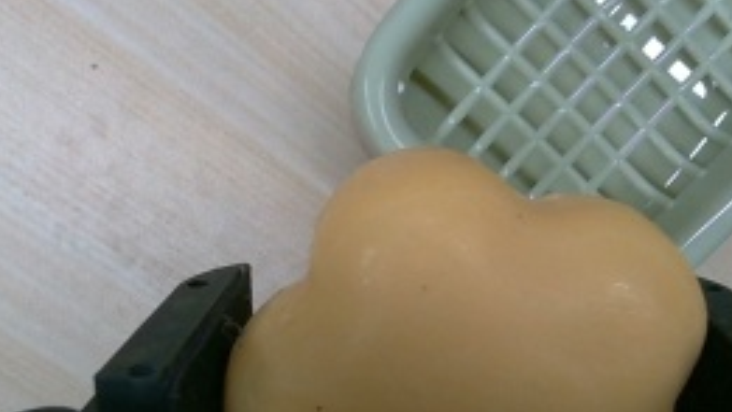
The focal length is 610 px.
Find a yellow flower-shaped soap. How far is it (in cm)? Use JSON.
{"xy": [469, 379], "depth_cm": 7.0}
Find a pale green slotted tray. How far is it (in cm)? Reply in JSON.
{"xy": [666, 60], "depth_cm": 14.6}
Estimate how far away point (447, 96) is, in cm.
14.9
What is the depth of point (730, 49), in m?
0.143
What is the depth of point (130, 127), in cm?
15.4
